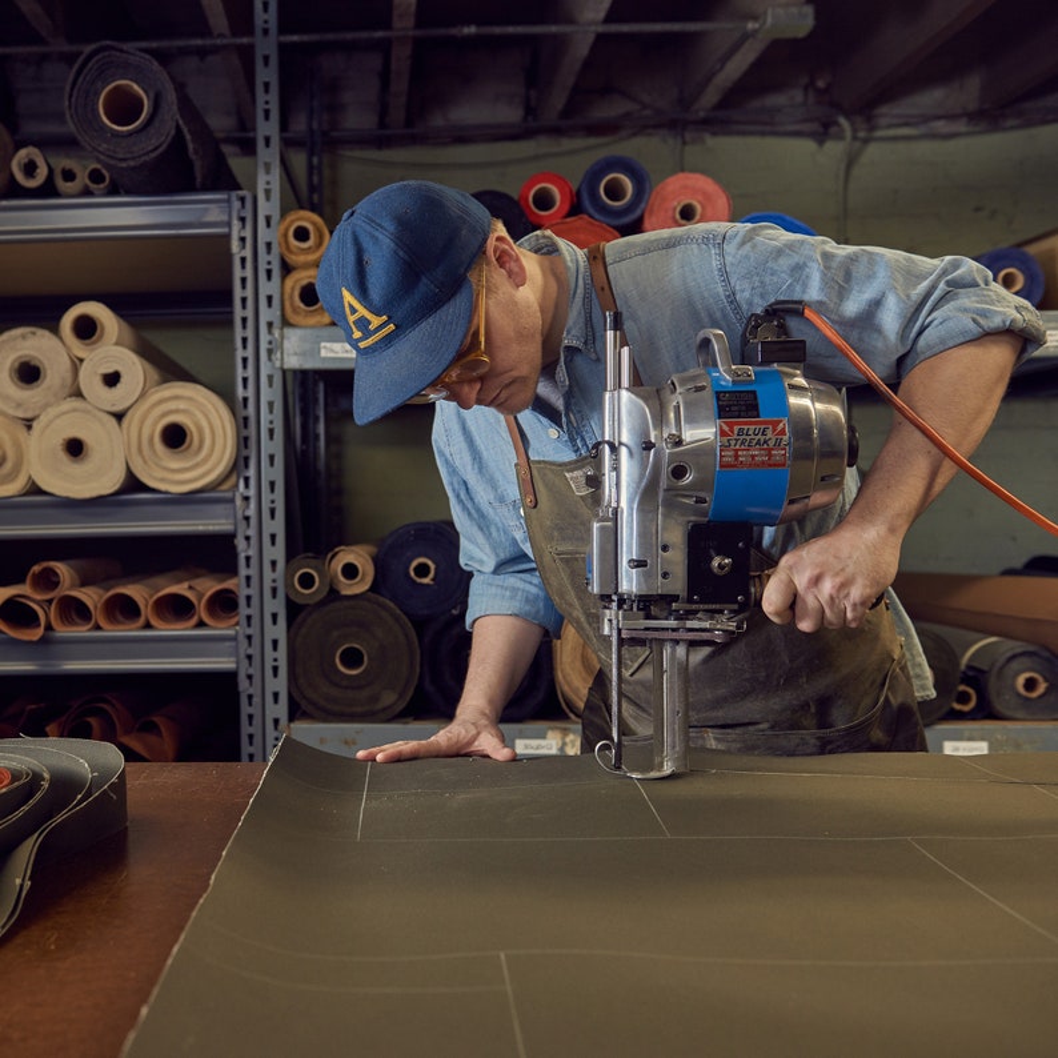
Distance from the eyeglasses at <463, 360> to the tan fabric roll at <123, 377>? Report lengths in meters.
0.87 m.
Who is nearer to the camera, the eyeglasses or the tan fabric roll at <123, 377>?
The eyeglasses.
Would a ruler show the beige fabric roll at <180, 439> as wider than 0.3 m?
No.
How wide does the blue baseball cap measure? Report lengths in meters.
0.17 m.
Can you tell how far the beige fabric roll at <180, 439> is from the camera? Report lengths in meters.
2.34 m.
